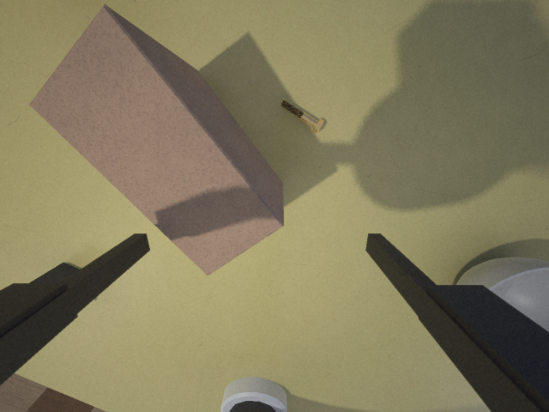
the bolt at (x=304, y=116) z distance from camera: 15.0 centimetres.
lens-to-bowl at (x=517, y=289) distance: 20.0 centimetres.
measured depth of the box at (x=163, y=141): 8.5 centimetres.
